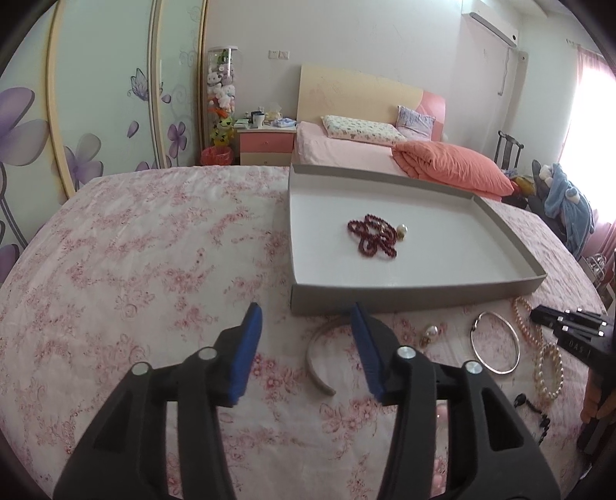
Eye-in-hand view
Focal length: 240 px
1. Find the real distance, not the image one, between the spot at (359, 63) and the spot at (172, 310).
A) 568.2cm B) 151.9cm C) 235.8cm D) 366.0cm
C
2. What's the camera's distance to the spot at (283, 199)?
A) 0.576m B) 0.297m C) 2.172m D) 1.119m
B
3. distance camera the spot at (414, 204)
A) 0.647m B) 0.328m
B
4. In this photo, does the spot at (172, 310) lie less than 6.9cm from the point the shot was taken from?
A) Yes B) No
B
